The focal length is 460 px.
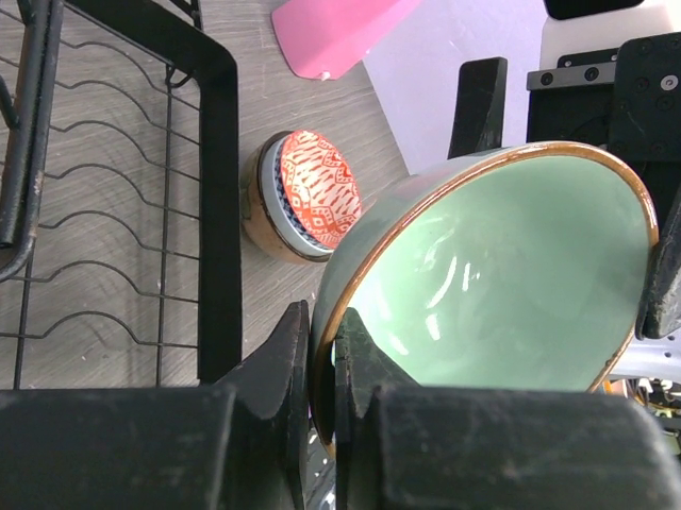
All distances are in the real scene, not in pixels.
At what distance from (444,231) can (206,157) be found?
11.60 inches

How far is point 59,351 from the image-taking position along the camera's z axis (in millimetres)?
284

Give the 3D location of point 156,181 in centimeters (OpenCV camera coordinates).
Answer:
(-15.0, -6.0, 36.9)

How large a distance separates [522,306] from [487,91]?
10.9 centimetres

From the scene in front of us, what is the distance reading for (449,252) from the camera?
16.1 cm

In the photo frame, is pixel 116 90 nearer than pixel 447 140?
Yes

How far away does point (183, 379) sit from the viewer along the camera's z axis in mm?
353

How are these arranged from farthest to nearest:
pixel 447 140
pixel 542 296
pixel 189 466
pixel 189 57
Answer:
pixel 447 140 > pixel 189 57 > pixel 542 296 > pixel 189 466

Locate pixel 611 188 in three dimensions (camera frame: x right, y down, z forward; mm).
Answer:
(81, -20, 139)

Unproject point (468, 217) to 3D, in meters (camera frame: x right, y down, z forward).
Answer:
(0.043, -0.013, 0.155)

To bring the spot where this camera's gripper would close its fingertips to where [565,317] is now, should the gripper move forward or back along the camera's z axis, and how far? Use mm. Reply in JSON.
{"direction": "forward", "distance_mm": 20}

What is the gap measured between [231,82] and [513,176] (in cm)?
32.1

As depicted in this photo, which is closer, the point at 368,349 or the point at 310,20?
the point at 368,349

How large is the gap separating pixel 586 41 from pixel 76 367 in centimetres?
34.2

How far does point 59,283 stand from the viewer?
29.1 centimetres

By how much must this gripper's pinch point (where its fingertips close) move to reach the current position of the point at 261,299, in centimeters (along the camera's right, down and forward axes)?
(-7.0, 2.5, 30.0)

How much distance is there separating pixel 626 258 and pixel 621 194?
26mm

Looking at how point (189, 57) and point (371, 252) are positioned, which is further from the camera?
point (189, 57)

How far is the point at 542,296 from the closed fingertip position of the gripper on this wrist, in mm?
84

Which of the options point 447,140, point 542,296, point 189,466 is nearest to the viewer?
point 189,466

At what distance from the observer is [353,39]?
1.820ft

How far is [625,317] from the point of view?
0.162 metres

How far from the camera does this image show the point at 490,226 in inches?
6.23

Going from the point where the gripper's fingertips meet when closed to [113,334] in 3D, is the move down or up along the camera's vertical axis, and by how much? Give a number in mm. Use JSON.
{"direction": "down", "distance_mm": 36}

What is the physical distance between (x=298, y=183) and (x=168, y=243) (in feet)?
0.399

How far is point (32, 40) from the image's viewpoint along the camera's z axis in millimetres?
81

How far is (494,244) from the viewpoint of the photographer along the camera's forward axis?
0.163 m
